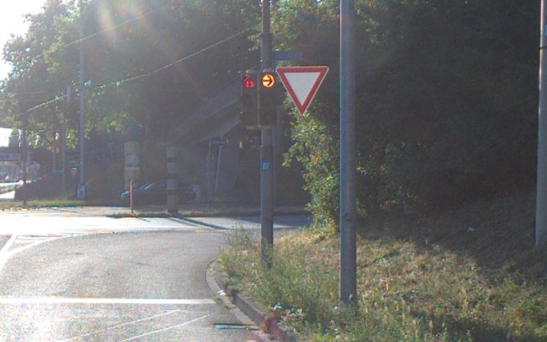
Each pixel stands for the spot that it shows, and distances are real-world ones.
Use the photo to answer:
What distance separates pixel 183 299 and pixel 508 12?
7327 mm

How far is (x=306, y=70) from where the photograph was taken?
710 inches

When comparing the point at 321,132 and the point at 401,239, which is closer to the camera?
the point at 401,239

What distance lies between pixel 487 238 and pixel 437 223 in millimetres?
2618

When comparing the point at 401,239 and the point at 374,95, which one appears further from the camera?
the point at 374,95

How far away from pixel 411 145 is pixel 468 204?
77.8 inches

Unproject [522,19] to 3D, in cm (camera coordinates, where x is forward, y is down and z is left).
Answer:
(1854, -230, -399)

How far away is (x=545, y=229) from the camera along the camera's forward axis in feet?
44.1

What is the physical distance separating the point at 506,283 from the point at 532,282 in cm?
28

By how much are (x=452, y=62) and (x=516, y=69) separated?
1080 mm

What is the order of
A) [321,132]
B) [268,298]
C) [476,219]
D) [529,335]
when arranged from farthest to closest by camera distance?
[321,132]
[476,219]
[268,298]
[529,335]

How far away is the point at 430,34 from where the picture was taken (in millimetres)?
18478

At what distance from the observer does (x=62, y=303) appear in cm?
1415

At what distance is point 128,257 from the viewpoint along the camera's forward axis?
2235 cm

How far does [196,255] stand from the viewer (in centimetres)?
2322

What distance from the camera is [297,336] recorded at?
1073cm

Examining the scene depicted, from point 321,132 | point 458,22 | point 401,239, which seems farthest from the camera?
point 321,132

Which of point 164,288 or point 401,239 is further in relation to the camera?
point 401,239

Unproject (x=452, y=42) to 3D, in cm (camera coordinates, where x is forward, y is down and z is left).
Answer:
(1886, -201, -292)

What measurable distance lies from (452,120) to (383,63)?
1.50 m

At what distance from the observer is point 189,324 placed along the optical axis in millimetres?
12378

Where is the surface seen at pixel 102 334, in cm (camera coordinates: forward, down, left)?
(1134, 159, 174)

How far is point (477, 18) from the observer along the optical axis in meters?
18.5
